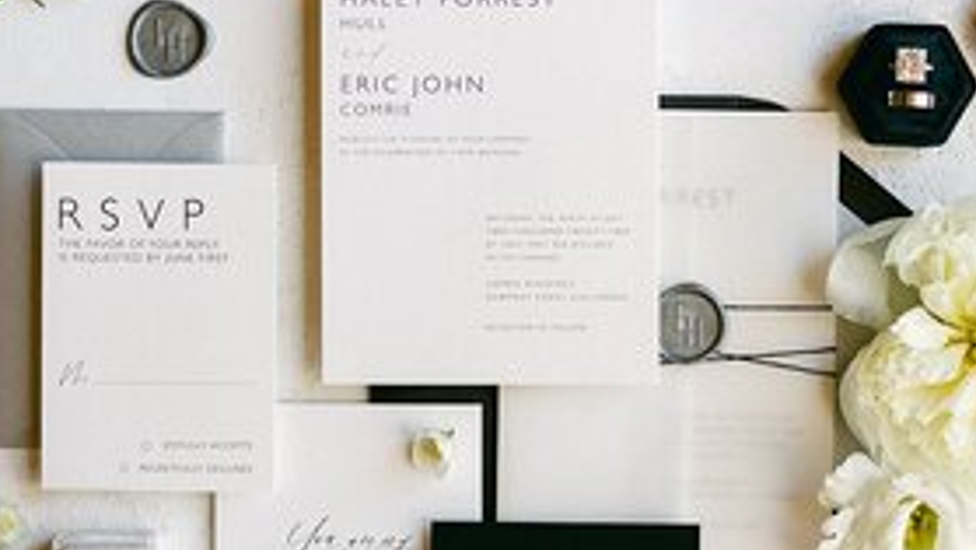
Prompt: Set the gripper width for the vellum overlay sheet at pixel (725, 394): how wide is it?
Response: Somewhere near 12.2 cm.

Prompt: dist the vellum overlay sheet at pixel (725, 394) to the gray envelope at pixel (22, 236)?
Response: Estimated: 27.3 cm.

